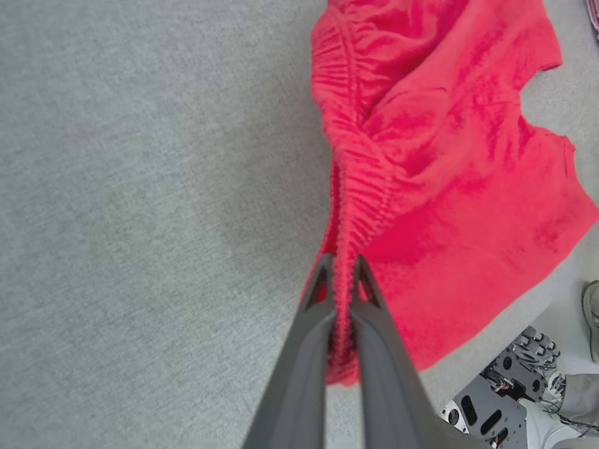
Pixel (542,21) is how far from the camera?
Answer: 23.1 centimeters
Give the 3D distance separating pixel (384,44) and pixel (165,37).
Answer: 11.8 centimeters
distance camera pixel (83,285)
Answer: 14.6 centimeters
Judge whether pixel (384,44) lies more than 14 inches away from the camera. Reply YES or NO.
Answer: NO
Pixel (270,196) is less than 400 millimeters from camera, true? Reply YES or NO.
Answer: YES
